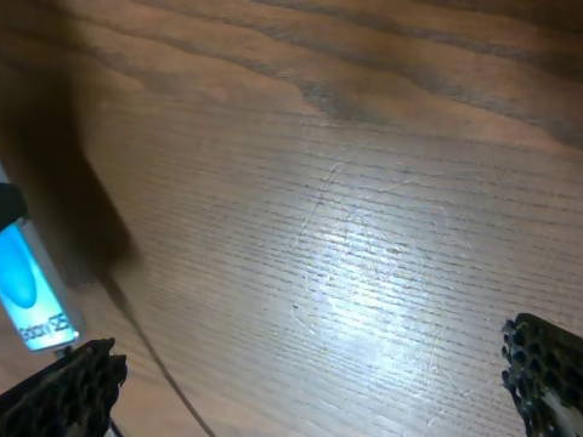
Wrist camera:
How far does the camera sit from the spot at pixel <577, 115> in millimeters?
127mm.
How far away does the spot at pixel <485, 131> sit from the point where this was shot in millimeters?
138mm.
How far back from the lens is the spot at pixel <575, 330> in millimeters?
149mm.
When you look at this picture and think about how far things are from the camera, which would you say is nearer, the spot at pixel <311, 233> or the spot at pixel <224, 333>?
The spot at pixel <311, 233>.
How much distance separates the camera from the spot at pixel <214, 243> in millimeters?
200mm.
What's the distance from my viewpoint to the spot at pixel <33, 123> in millimeters?
219mm.
